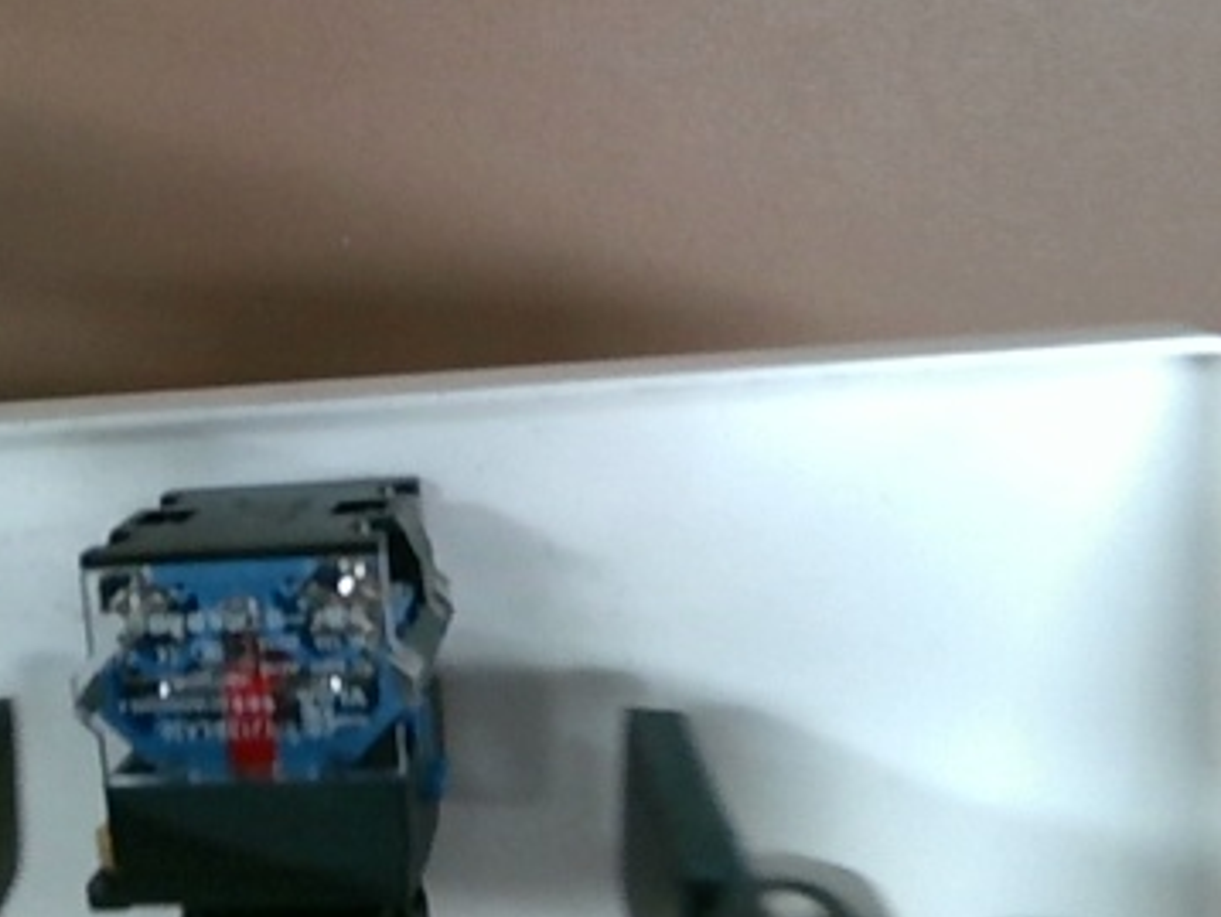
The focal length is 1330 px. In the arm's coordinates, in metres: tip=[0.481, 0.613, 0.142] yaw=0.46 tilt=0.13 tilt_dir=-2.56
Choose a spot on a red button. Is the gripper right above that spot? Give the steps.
Red button: pixel (260, 724)
Going straight down, the gripper lands at: (327, 754)
Offset right in the image ≈ -0.002 m
Offset up in the image ≈ 0.016 m
Image right, in the arm's axes = (cos(yaw), sin(yaw)) = (cos(0.46), sin(0.46)) = (0.896, 0.444)
Image up, in the arm's axes = (-sin(yaw), cos(yaw)) = (-0.444, 0.896)
Move = offset right × image right + offset up × image up = -0.002 × (0.896, 0.444) + 0.016 × (-0.444, 0.896) = (-0.009, 0.013) m
Goal = tip + move = (0.481, 0.613) + (-0.009, 0.013) = (0.472, 0.626) m
Distance to move = √((-0.009)² + 0.013²) = 0.016 m
Lined up (within 0.02 m)? 0.016 < 0.02, so yes
